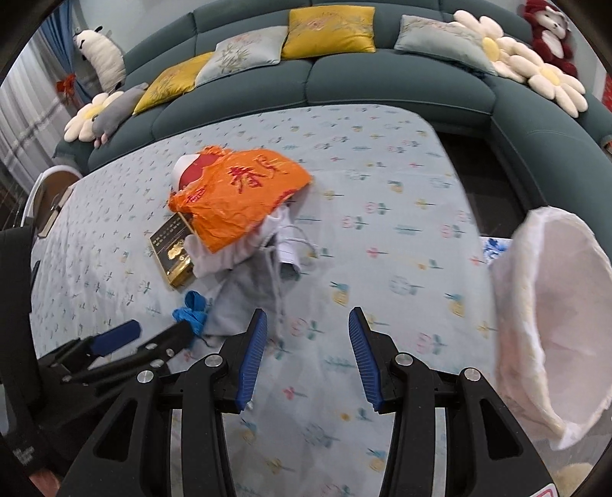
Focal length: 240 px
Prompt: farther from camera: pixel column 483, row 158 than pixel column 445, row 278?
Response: Yes.

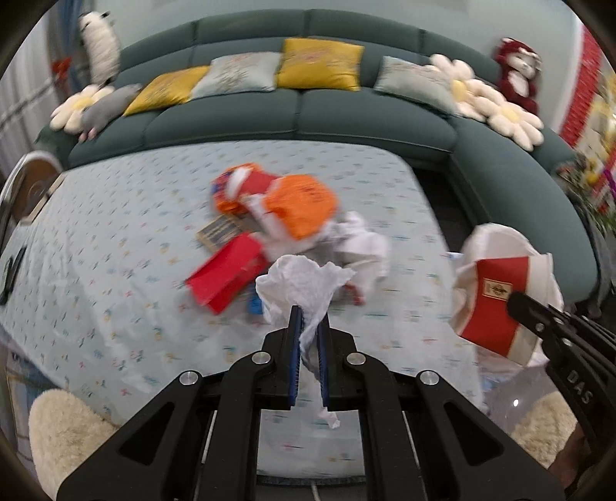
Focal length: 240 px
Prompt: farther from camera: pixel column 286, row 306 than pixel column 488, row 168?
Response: No.

